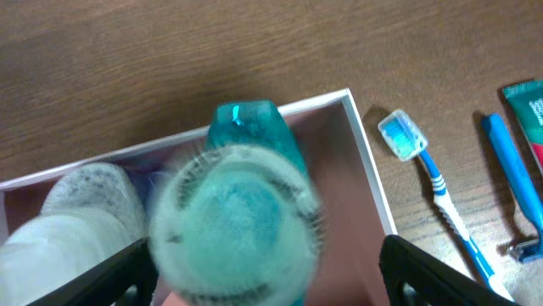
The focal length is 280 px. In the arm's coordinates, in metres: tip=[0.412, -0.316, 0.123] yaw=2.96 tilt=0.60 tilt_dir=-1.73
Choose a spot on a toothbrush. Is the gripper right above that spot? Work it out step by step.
Toothbrush: at (404, 137)
Where the gripper would land: (275, 218)
Error right in the picture ≈ 0.101 m
Error up in the picture ≈ 0.065 m
Picture right, in the arm's axes = (cos(yaw), sin(yaw)) = (cos(2.96), sin(2.96)) = (-0.984, 0.181)
Picture up, in the arm's axes = (-sin(yaw), cos(yaw)) = (-0.181, -0.984)
Move = error right * picture right + error up * picture up = 0.101 * (-0.984, 0.181) + 0.065 * (-0.181, -0.984) = (-0.111, -0.046) m
Goal = tip + move = (0.412, -0.316) + (-0.111, -0.046) = (0.301, -0.362) m
Length of the move = sqrt((-0.111)^2 + (-0.046)^2) = 0.120 m
Lined up (within 0.02 m)? 0.120 >= 0.02, so no
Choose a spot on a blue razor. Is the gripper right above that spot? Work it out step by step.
Blue razor: at (527, 251)
Where the gripper would land: (275, 218)
Error right in the picture ≈ 0.194 m
Error up in the picture ≈ -0.022 m
Picture right, in the arm's axes = (cos(yaw), sin(yaw)) = (cos(2.96), sin(2.96)) = (-0.984, 0.181)
Picture up, in the arm's axes = (-sin(yaw), cos(yaw)) = (-0.181, -0.984)
Move = error right * picture right + error up * picture up = 0.194 * (-0.984, 0.181) + (-0.022) * (-0.181, -0.984) = (-0.187, 0.057) m
Goal = tip + move = (0.412, -0.316) + (-0.187, 0.057) = (0.225, -0.259) m
Length of the move = sqrt((-0.187)^2 + 0.057^2) = 0.195 m
Lined up (within 0.02 m)? 0.195 >= 0.02, so no
